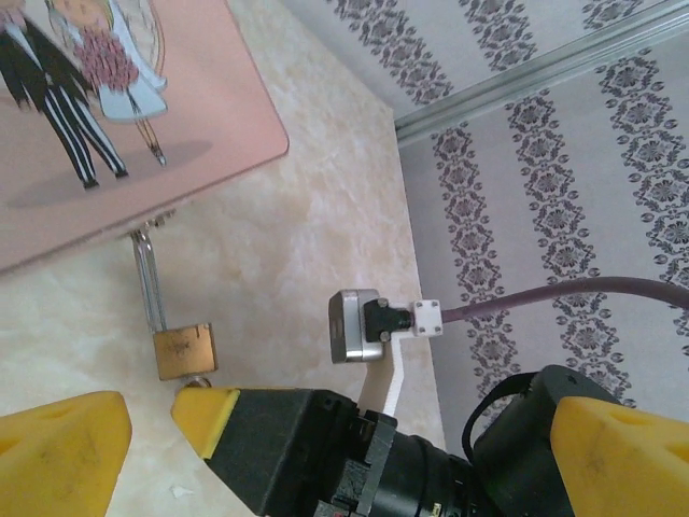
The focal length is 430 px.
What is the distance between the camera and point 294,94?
0.476 m

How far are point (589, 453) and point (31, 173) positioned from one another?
18.1cm

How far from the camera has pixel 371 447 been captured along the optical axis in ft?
0.611

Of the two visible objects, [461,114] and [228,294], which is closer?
[228,294]

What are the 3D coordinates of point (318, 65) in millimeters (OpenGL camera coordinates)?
(-25, 252, -540)

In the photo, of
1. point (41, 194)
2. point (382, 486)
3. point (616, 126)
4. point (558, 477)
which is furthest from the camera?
point (616, 126)

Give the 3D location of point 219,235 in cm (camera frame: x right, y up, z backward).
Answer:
(-9.2, 2.1, -33.1)

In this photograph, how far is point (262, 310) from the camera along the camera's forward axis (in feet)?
1.153

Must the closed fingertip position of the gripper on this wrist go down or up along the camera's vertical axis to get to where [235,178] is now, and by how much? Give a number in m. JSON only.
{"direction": "up", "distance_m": 0.080}

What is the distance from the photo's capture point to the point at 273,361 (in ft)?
1.148

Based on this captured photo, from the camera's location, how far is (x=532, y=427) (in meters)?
0.189

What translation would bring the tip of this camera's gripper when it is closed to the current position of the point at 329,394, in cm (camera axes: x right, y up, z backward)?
(-0.5, -3.3, -12.1)

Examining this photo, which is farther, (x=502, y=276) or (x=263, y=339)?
(x=502, y=276)

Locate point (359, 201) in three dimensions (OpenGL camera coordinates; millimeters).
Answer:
(28, 77, -547)

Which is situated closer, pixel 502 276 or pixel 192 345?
pixel 192 345

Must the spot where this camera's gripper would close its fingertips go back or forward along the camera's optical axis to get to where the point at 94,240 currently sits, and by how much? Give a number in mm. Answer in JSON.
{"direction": "forward", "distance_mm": 67}

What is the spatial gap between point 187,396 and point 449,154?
0.656 meters

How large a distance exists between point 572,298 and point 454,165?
293 millimetres

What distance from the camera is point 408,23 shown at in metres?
0.572

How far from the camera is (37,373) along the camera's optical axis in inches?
8.15

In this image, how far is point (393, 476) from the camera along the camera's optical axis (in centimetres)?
20.4

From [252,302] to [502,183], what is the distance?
1.674ft

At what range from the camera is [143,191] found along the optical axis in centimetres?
18.2

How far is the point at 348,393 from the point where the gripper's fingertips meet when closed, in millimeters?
348

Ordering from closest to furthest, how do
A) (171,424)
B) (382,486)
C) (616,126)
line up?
(382,486)
(171,424)
(616,126)

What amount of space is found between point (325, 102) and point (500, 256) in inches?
14.29

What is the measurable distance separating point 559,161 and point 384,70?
30.3 centimetres
